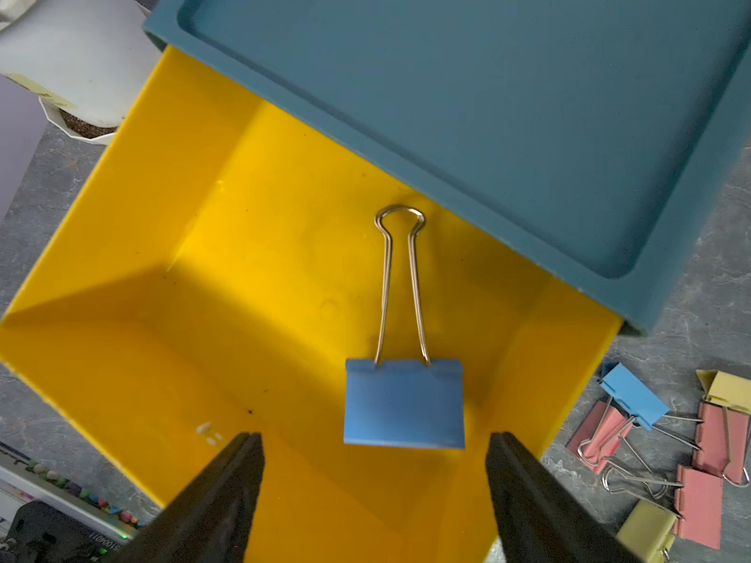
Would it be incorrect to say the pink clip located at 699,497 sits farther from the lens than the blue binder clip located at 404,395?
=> No
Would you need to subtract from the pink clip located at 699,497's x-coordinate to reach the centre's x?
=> Yes
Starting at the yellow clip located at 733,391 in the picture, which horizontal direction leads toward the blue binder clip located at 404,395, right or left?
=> Left
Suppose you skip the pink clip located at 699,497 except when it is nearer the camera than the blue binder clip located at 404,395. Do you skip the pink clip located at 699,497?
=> Yes
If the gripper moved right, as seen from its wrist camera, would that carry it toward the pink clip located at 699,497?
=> Yes
